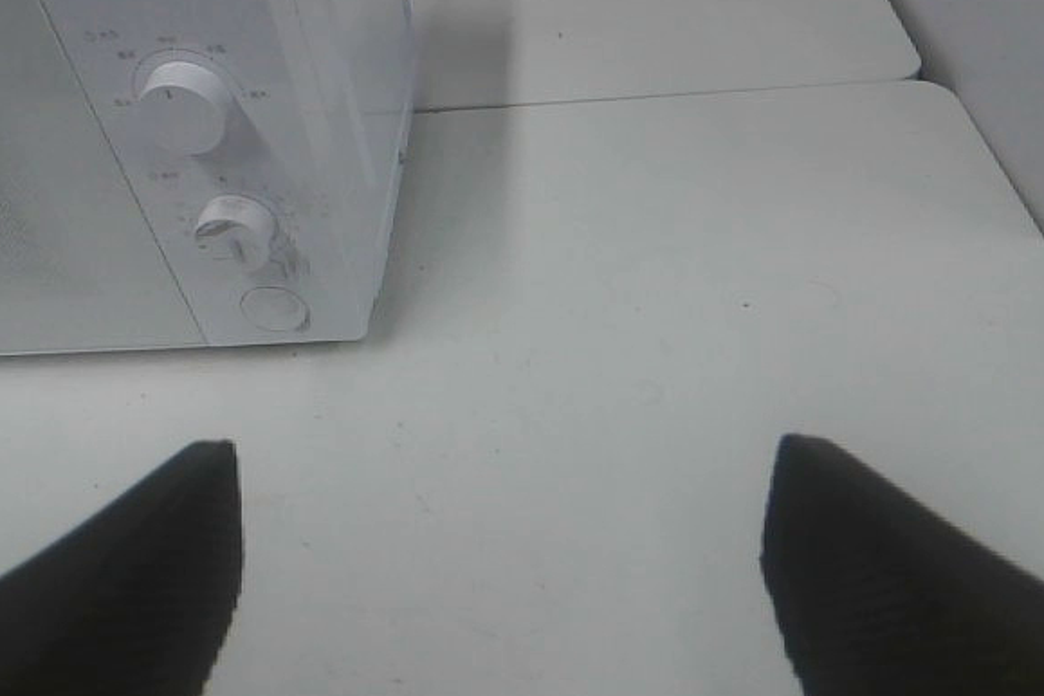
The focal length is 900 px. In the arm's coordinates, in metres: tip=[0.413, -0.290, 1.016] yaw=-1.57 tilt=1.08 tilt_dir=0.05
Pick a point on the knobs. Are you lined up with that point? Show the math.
Knobs: at (186, 80)
Spot straight below the gripper: below the picture
Gap right in the picture ≈ -0.136 m
Gap up in the picture ≈ 0.253 m
Picture right, in the arm's axes = (cos(yaw), sin(yaw)) = (cos(-1.57), sin(-1.57)) = (0.001, -1.000)
Picture up, in the arm's axes = (-sin(yaw), cos(yaw)) = (1.000, 0.001)
Move = gap right * picture right + gap up * picture up = -0.136 * (0.001, -1.000) + 0.253 * (1.000, 0.001) = (0.253, 0.136) m
Target = tip + move = (0.413, -0.290) + (0.253, 0.136) = (0.666, -0.154) m
Length of the move = sqrt(0.253^2 + 0.136^2) = 0.287 m
Lined up (within 0.02 m)? 0.287 >= 0.02, so no
